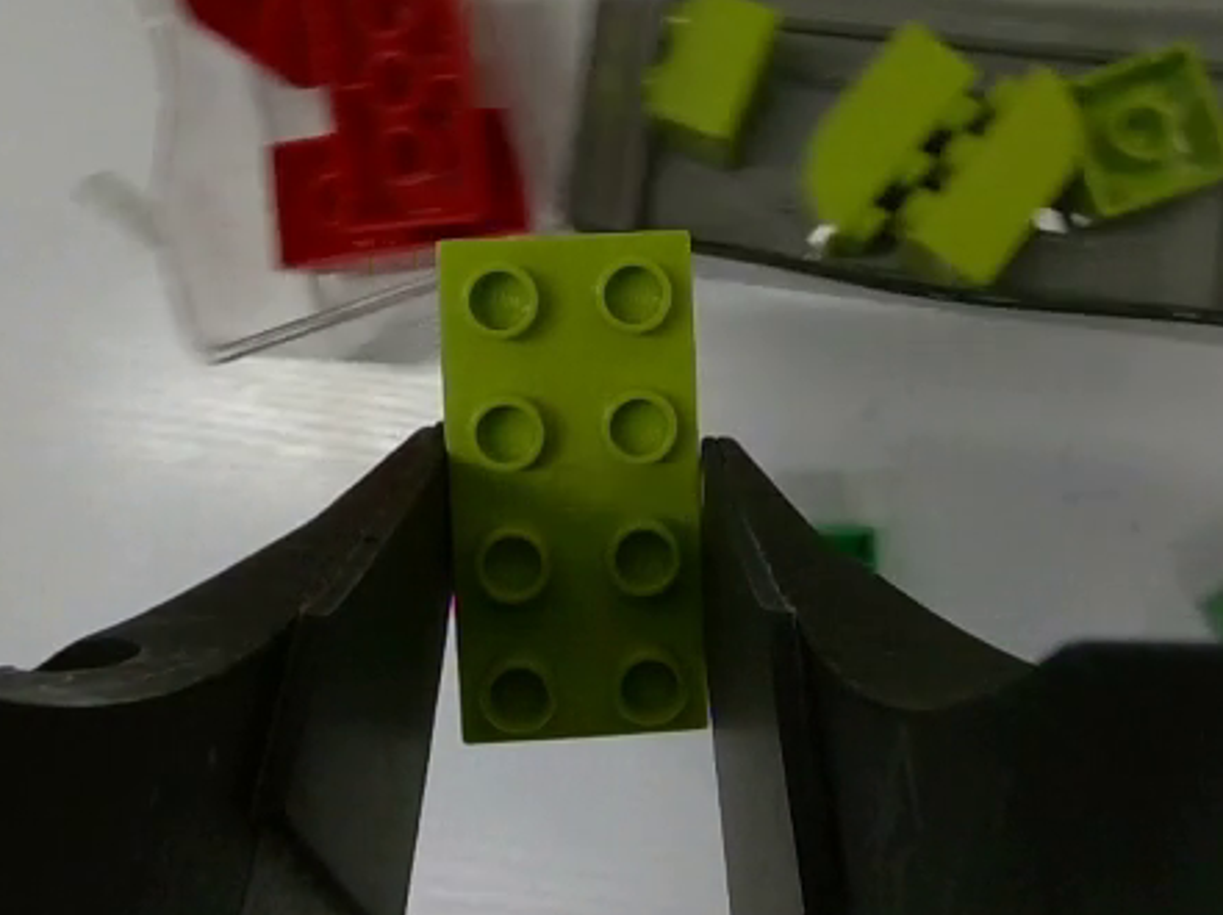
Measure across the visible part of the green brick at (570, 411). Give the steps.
Actual span ≈ 6.2 cm
Opposite edges: (563, 236), (584, 735)
Span in the image = √((584 − 563)² + (735 − 236)²) = 499 px
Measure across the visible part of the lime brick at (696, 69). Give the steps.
Actual span ≈ 2.1 cm
Opposite edges: (665, 60), (755, 88)
Span in the image = √((755 − 665)² + (88 − 60)²) = 94 px
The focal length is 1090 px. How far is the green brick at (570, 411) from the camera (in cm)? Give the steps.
Depth = focal length × actual span ÷ span in the image = 1090 × 6.2 ÷ 499 = 13.5 cm
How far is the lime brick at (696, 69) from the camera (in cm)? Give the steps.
Depth = focal length × actual span ÷ span in the image = 1090 × 2.1 ÷ 94 = 24.4 cm
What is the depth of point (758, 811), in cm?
8.1
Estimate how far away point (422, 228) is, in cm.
24.0
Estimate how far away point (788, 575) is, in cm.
9.4
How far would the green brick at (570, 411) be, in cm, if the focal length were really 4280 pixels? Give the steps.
Depth = focal length × actual span ÷ span in the image = 4280 × 6.2 ÷ 499 = 53.2 cm
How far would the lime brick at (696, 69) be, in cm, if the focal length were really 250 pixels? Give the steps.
Depth = focal length × actual span ÷ span in the image = 250 × 2.1 ÷ 94 = 5.6 cm
